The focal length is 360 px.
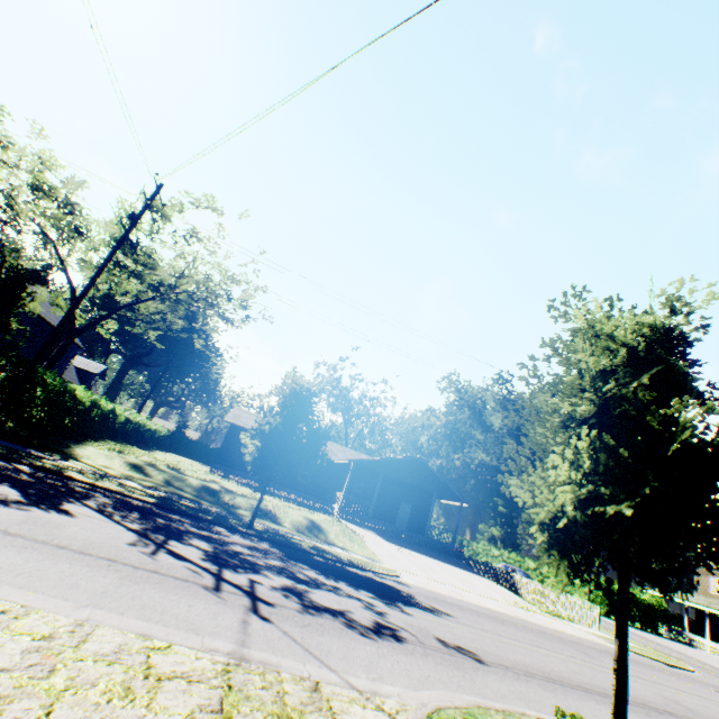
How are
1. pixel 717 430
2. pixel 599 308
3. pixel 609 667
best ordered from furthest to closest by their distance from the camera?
pixel 609 667 > pixel 599 308 > pixel 717 430

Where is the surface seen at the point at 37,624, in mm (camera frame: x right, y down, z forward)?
(-3162, 2599, 3531)

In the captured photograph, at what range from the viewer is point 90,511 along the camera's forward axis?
27.7 feet

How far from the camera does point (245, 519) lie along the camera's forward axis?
1532 cm

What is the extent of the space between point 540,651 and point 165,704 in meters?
11.3

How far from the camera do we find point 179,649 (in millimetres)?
3965

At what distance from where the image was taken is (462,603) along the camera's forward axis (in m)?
13.6

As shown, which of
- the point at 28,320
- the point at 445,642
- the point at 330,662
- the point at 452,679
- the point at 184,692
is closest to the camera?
the point at 184,692

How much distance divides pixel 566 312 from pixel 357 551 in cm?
1616

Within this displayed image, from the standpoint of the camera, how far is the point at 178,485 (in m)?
18.1

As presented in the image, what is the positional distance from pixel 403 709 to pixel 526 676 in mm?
4821

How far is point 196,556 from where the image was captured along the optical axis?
7.75 metres

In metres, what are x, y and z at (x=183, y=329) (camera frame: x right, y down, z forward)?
(-35.64, -6.03, 72.88)

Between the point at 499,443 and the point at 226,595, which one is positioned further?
the point at 499,443

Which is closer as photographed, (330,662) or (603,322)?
(330,662)

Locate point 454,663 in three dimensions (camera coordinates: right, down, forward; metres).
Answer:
(1.78, 5.71, 6.75)

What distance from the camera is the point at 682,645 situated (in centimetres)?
3272

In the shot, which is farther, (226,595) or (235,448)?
(235,448)

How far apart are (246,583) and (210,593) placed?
1.31 metres

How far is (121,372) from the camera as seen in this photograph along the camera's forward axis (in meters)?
71.4

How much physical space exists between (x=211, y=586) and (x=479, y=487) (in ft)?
263

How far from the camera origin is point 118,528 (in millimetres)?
7867

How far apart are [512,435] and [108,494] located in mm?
73440
